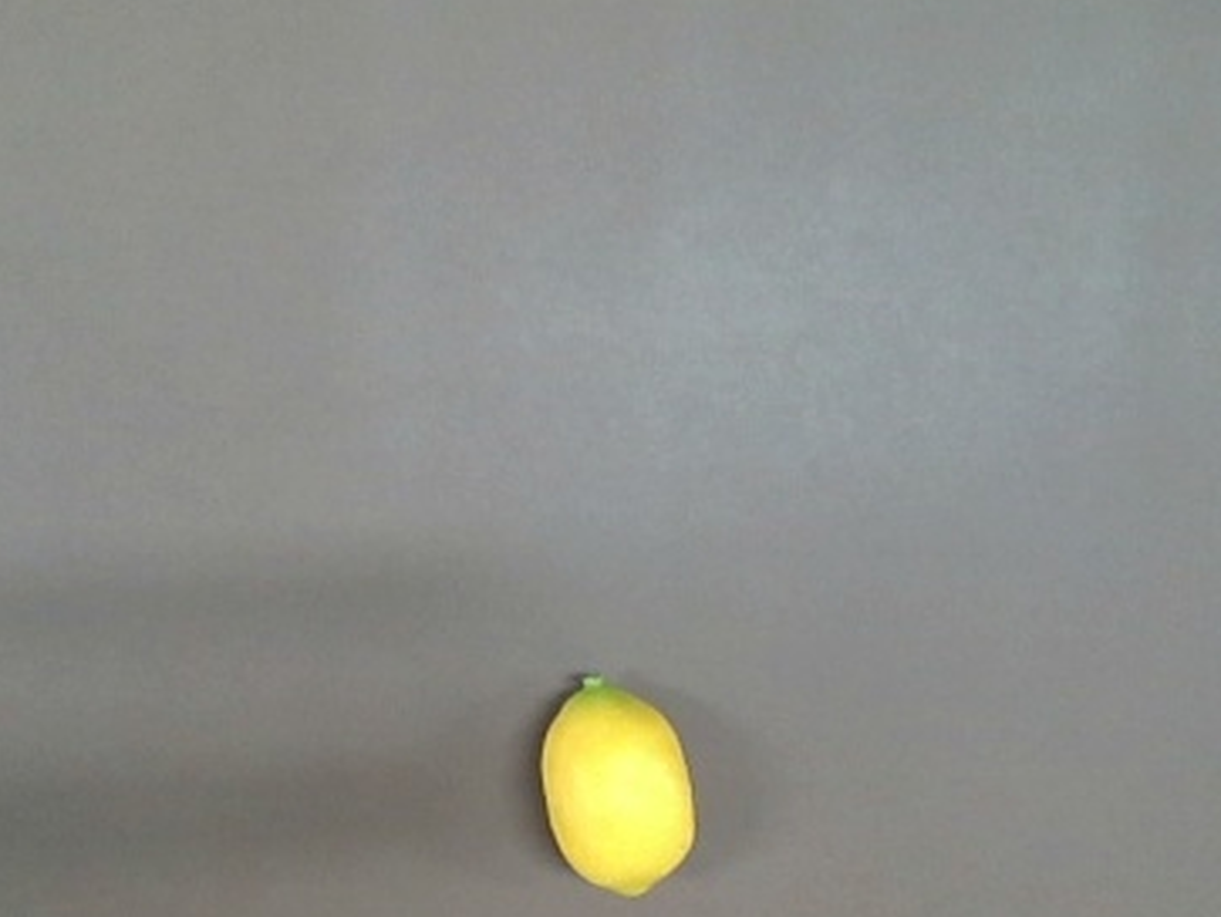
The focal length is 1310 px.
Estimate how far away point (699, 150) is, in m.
0.537
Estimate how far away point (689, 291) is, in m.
0.546
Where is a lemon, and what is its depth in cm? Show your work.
Pixel: (612, 753)
Endpoints: (601, 677), (632, 894)
Apparent size = sqrt((632 - 601)**2 + (894 - 677)**2) = 219 px
Physical size ~ 8.9 cm
Depth = focal length * physical size / apparent size = 1310 * 8.9 / 219 = 53.2 cm
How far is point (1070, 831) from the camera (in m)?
0.576
